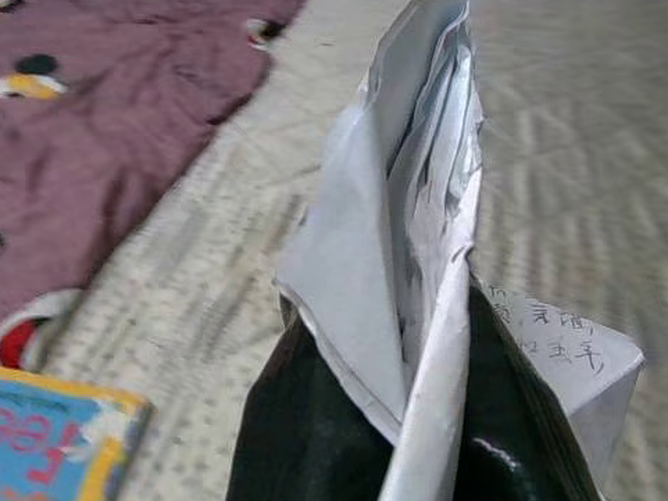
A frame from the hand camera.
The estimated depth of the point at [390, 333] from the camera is 0.062 m.
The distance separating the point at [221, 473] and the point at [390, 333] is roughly 0.375 m.
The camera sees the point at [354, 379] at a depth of 0.061 m.
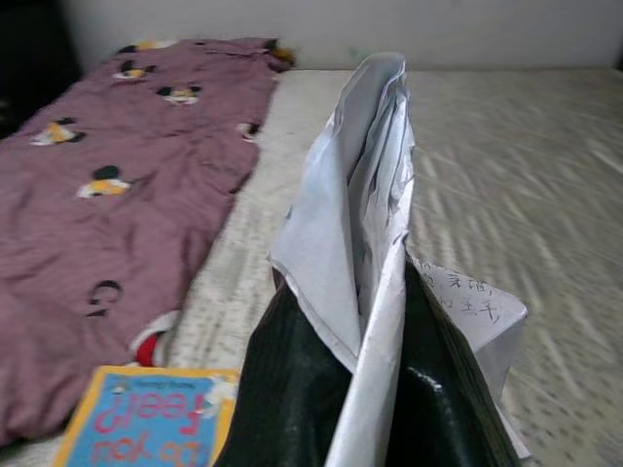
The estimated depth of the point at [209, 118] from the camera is 1.002 m.
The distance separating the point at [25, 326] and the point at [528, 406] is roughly 0.559 m.
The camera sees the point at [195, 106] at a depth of 1.059 m.
